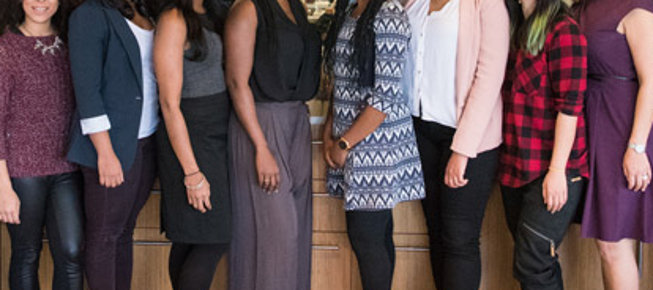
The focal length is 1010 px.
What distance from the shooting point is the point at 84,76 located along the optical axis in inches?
128

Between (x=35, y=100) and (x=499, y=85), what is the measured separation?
156 cm

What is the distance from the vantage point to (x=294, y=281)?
361cm

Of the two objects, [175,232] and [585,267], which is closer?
[175,232]

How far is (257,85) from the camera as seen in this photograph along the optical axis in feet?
11.2

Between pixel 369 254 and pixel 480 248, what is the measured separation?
1.67ft

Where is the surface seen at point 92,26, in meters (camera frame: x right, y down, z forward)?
(-0.77, -0.39, 3.26)

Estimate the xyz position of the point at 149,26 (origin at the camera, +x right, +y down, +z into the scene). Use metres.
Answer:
(-0.62, -0.41, 3.46)

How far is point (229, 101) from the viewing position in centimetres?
346

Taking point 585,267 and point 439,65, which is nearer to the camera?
point 439,65

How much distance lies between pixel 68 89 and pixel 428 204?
1340mm

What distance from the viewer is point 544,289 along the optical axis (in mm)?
3533

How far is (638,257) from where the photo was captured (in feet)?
13.5

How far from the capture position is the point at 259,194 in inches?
138

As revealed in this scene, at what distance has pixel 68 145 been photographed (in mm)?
3431

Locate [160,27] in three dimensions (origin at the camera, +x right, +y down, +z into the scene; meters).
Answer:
(-0.55, -0.39, 3.29)

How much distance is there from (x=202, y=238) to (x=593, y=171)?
1.35 meters

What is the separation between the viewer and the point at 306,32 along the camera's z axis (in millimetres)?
3435

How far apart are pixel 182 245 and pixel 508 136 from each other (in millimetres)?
1206

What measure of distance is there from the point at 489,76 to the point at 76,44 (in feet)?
4.49
